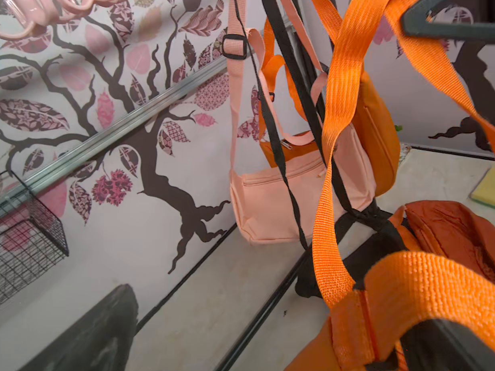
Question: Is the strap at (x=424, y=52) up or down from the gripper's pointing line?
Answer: You'd move up.

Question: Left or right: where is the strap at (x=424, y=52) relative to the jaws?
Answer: Should be right.

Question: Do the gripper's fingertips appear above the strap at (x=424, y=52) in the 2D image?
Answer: No.

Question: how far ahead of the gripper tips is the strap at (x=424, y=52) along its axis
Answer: 146 mm.

